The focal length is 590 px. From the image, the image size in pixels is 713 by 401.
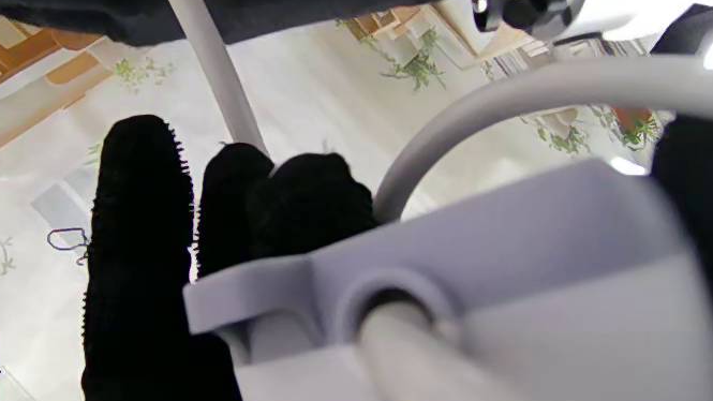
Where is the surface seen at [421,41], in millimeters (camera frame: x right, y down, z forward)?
(106, -270, 1003)

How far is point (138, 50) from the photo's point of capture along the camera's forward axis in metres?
0.70

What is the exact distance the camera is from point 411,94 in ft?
3.07

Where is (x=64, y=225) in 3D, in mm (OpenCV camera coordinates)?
(-310, 27, 589)

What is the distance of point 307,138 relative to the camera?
78.7cm

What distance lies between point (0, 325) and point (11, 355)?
0.03 m

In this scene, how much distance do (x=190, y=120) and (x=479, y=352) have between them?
688mm

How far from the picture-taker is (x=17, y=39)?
632mm

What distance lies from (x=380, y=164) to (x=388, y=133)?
6.1 cm

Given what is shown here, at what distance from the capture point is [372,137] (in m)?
0.85

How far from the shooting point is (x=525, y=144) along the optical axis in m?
1.06

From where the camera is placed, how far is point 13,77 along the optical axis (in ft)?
2.01

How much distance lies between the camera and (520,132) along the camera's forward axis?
106.5 cm

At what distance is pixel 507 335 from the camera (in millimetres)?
60

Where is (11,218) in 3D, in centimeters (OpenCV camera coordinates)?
(-35.6, 1.9, 56.4)

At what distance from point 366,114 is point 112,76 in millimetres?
363
